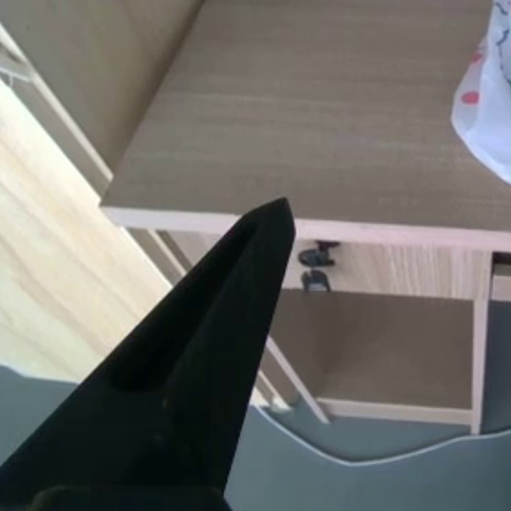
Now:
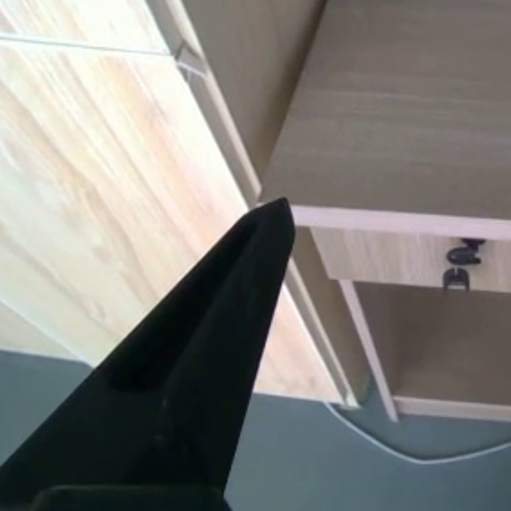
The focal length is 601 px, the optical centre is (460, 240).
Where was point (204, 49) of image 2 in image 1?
[26, 53]
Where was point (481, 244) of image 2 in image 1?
[334, 246]
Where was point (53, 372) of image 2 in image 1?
out of view
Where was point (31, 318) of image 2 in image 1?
out of view
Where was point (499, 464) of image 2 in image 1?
[428, 466]
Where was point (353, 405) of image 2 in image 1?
[283, 407]
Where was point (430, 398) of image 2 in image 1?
[355, 399]
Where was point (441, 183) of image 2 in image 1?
[285, 185]
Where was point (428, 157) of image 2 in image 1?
[277, 159]
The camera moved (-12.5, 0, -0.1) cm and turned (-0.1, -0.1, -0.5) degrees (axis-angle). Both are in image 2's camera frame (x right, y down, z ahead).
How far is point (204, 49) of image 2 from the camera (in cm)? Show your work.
Match in image 1: (26, 53)
Lens distortion: small
Without the rotation = (26, 53) rotated by (0.1, 0.1, 0.5) degrees = (29, 48)
Disparity in x = 29 - 204 = -175 px
Pixels from centre = 29 - 460 = -431 px
Depth = (focal length * move right - pixels from centre * move ahead) / disparity = (601 * (-12.5) - (-431) * (-0.1)) / (-175) = (-7512.5 - 43.1) / (-175) = -7555.6 / (-175) = 43.2 cm
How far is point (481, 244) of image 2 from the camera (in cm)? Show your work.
Match in image 1: (334, 246)
Lens distortion: small
Without the rotation = (334, 246) rotated by (0.1, 0.1, 0.5) degrees = (335, 244)
Disparity in x = 335 - 481 = -146 px
Pixels from centre = 335 - 460 = -125 px
Depth = (focal length * move right - pixels from centre * move ahead) / disparity = (601 * (-12.5) - (-125) * (-0.1)) / (-146) = (-7512.5 - 12.5) / (-146) = -7525 / (-146) = 51.5 cm
